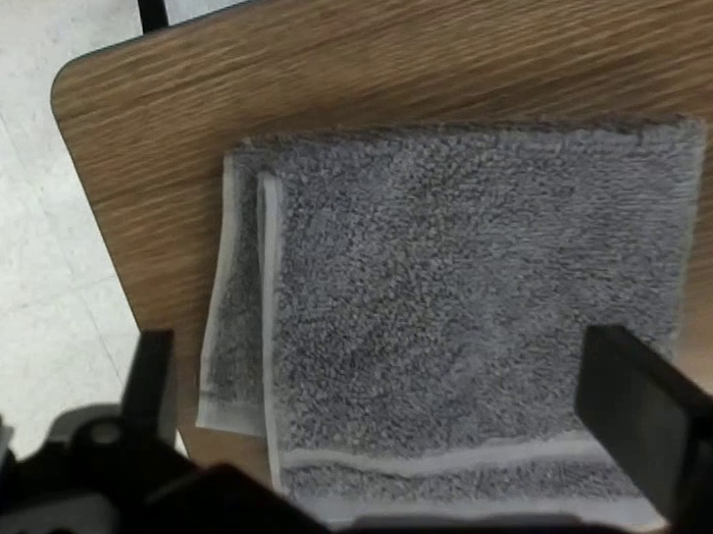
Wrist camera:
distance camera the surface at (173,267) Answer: 31.0cm
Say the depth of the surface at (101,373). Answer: 110.0cm
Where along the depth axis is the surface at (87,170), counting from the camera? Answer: 29.0cm
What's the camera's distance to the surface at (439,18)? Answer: 28.2cm
